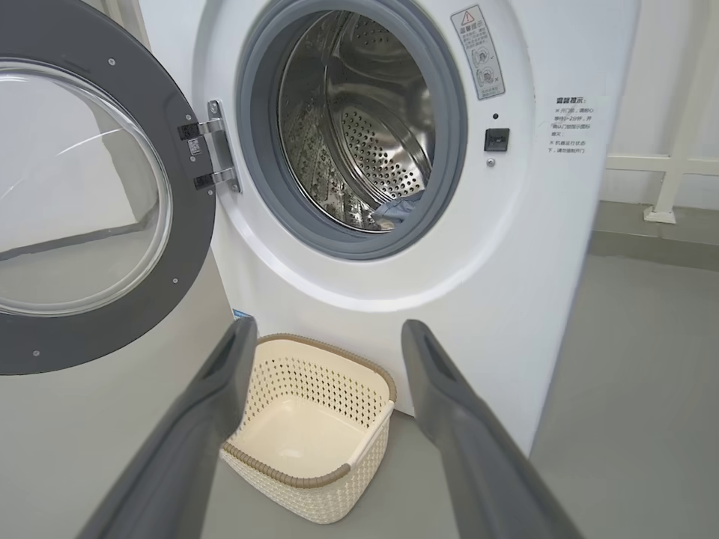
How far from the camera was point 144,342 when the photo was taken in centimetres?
83.7

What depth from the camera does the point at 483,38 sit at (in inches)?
12.87

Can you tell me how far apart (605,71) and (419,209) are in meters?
0.202

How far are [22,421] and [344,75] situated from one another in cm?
92.7

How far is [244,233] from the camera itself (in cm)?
59.4

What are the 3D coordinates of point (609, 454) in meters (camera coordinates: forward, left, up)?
(0.541, -0.344, -0.257)

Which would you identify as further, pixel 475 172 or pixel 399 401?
pixel 399 401

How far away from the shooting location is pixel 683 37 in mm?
777

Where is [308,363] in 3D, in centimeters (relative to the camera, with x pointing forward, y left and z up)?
(62.7, 8.9, -16.1)

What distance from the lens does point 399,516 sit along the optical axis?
479 mm

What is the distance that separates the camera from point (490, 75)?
339 mm

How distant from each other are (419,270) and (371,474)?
27.5 centimetres

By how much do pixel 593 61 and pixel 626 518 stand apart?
0.509 meters

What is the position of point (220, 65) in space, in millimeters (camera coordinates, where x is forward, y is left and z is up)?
(466, 184, 271)

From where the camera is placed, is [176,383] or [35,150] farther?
[176,383]

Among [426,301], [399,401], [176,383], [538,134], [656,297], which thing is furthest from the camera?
[656,297]

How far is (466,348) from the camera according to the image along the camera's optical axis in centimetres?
47.3

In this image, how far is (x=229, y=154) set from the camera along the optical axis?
1.754 ft

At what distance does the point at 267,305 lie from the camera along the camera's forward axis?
25.71 inches

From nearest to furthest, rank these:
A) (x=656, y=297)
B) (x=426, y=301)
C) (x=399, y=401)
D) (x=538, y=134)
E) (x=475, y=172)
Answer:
(x=538, y=134)
(x=475, y=172)
(x=426, y=301)
(x=399, y=401)
(x=656, y=297)

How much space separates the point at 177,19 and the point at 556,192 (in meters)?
0.485

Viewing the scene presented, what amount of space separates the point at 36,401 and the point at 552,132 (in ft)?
3.316

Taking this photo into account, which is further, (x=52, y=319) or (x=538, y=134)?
(x=52, y=319)
